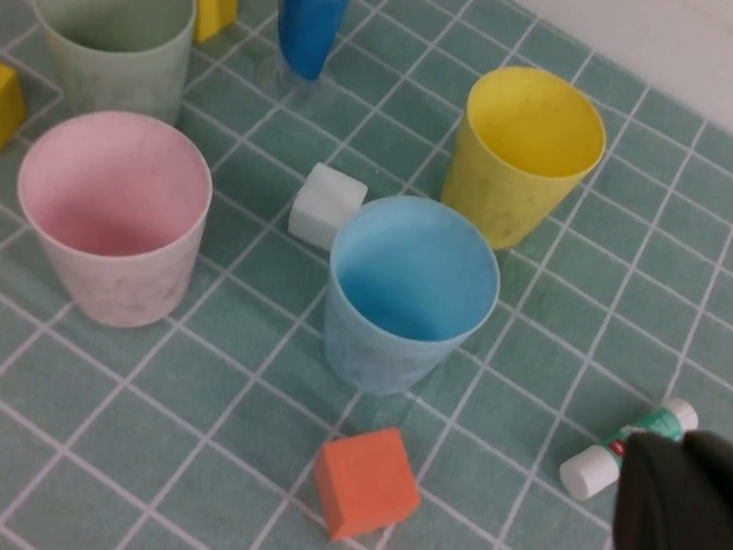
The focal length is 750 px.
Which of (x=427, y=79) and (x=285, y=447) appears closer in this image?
(x=285, y=447)

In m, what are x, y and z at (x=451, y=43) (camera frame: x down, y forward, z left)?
(-0.176, 0.578, -0.065)

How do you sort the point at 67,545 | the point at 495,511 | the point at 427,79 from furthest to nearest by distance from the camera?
the point at 427,79
the point at 495,511
the point at 67,545

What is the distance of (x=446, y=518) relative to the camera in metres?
0.396

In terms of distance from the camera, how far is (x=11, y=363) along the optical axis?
0.385 meters

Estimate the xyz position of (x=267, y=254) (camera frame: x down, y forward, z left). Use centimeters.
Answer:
(-1.2, 44.9, 5.9)

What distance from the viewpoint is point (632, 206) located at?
1.764 feet

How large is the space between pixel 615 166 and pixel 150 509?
15.40 inches

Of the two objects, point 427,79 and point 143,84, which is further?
point 427,79

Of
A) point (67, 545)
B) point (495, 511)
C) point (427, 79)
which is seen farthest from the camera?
point (427, 79)

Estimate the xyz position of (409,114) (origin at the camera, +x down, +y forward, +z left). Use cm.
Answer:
(-11.3, 53.2, -3.0)

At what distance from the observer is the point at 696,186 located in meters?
0.561

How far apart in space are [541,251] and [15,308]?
12.48 inches

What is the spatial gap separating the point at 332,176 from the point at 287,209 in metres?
0.042

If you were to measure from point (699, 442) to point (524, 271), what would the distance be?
1.265ft

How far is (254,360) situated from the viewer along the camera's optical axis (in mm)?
415

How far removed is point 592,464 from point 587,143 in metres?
0.178

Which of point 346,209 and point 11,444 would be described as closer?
point 11,444

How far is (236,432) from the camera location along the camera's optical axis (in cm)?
39.3

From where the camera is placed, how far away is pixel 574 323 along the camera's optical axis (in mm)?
476

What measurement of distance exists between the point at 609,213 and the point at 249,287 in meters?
0.259

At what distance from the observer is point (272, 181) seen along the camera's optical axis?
0.477 meters

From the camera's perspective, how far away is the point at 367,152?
0.506 meters
